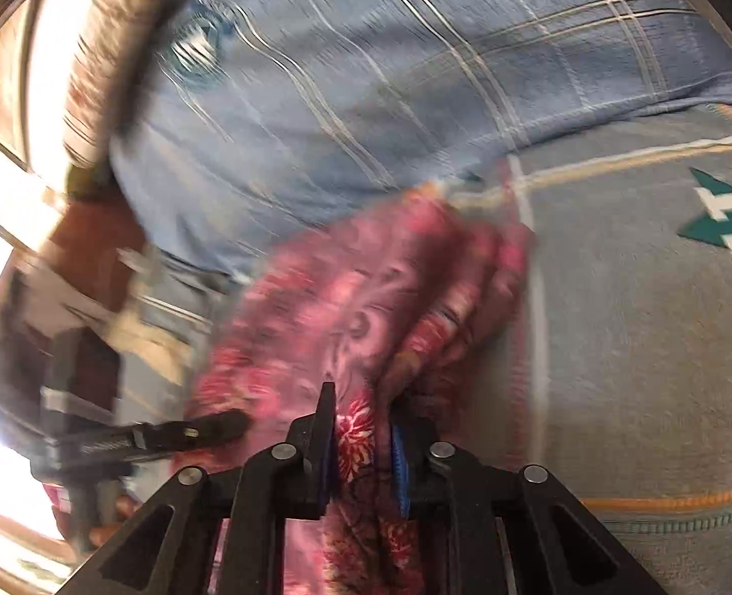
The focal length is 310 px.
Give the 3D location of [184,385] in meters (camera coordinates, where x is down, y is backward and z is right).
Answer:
(0.141, -0.432, -0.296)

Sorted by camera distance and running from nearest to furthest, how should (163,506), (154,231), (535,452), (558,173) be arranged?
(163,506) < (535,452) < (558,173) < (154,231)

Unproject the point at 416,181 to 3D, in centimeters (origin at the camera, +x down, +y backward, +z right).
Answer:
(-12.5, -31.7, 5.5)

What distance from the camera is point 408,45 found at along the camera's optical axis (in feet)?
0.69

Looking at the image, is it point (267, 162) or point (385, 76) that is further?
point (267, 162)

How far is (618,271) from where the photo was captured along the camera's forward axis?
0.13 metres

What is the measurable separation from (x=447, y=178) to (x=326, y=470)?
294 mm

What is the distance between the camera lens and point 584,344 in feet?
0.44

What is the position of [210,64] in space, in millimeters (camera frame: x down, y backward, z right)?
(-284, -260, -184)

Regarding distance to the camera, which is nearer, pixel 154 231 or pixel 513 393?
pixel 513 393

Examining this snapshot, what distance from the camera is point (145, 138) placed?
1.258 feet

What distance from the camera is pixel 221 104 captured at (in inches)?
11.88

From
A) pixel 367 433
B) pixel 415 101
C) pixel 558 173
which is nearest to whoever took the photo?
pixel 367 433

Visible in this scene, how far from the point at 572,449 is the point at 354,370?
11.4 cm

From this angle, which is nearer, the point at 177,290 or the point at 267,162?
the point at 267,162

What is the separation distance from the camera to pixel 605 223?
5.86 inches

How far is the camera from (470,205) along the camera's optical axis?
25.1cm

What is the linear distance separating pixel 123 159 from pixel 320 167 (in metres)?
0.47

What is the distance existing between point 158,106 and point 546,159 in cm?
50.9

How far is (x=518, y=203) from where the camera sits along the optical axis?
0.21 metres

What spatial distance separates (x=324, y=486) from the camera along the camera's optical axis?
0.07m

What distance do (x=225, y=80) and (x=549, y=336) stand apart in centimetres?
40.5

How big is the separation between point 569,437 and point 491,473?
0.09 meters
